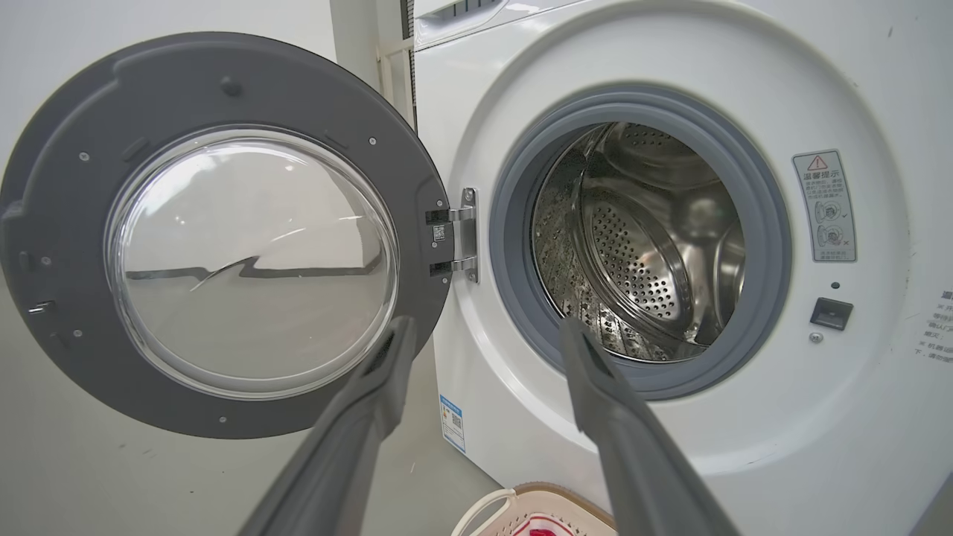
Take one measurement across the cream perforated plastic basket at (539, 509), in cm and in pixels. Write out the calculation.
Actual span ~ 17.7 cm
Edge pixels: (469, 509), (600, 509)
Apparent span = 600 - 469 = 131 px
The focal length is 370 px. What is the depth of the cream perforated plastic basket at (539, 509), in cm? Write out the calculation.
Distance = focal length * actual span / apparent span = 370 * 17.7 / 131 = 50.0 cm
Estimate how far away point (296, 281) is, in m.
0.422
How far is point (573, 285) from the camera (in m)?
0.777
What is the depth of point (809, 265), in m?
0.274
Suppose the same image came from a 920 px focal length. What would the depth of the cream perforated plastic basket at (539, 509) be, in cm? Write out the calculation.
Distance = focal length * actual span / apparent span = 920 * 17.7 / 131 = 124.3 cm
